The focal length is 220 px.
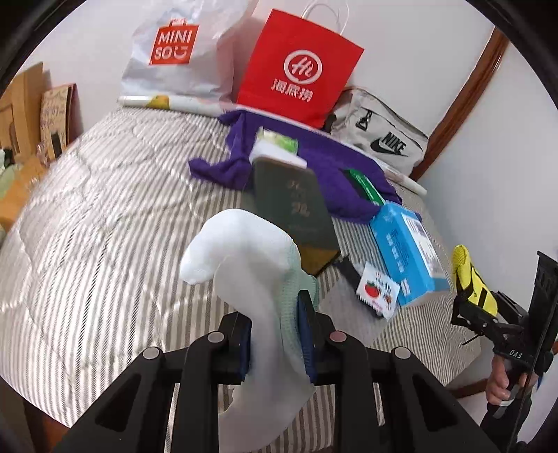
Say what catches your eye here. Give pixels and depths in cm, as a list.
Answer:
- striped bed cover (104, 244): 16.0 cm
- small strawberry-printed packet (377, 291): 23.7 cm
- dark green box (296, 206): 19.1 cm
- blue carton (405, 250): 26.1 cm
- white sock (251, 278): 9.6 cm
- pale green cloth (293, 295): 11.3 cm

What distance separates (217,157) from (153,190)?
117 millimetres

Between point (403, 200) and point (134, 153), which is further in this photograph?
point (403, 200)

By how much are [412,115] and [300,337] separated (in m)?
0.82

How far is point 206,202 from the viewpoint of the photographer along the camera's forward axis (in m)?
0.24

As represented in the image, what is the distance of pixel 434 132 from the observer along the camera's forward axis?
58.9 centimetres

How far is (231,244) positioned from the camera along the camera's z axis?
99mm

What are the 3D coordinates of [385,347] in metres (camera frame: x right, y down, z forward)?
(0.133, 0.128, 0.212)

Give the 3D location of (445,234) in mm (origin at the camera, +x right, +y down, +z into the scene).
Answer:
(611, -27, 595)

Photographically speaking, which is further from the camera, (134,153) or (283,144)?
(283,144)

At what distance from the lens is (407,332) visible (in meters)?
0.24

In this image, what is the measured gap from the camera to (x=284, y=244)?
119 mm

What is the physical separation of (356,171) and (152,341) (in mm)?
477

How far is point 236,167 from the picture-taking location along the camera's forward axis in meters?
0.24

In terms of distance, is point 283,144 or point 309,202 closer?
point 309,202

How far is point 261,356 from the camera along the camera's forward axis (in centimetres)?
8.3

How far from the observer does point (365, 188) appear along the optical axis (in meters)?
0.40

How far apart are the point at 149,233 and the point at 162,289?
62 millimetres
